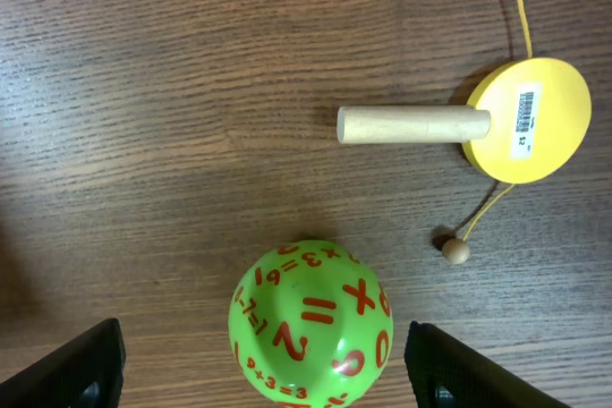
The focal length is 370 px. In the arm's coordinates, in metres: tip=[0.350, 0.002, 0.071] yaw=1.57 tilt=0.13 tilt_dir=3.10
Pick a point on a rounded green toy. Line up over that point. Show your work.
Rounded green toy: at (312, 323)
Going straight down, the gripper lands at: (273, 266)
Offset right in the image: about 0.012 m
Offset up in the image: about -0.012 m
Image right, in the arm's axes = (cos(yaw), sin(yaw)) = (cos(1.57), sin(1.57)) = (0.001, 1.000)
Image up, in the arm's axes = (-sin(yaw), cos(yaw)) = (-1.000, 0.001)
Move = offset right * image right + offset up * image up = 0.012 * (0.001, 1.000) + (-0.012) * (-1.000, 0.001) = (0.012, 0.012) m
Goal = tip + move = (0.350, 0.002) + (0.012, 0.012) = (0.362, 0.014) m
Length of the move = sqrt(0.012^2 + 0.012^2) = 0.017 m
Lined up already (within 0.02 m)? 0.017 < 0.02, so yes
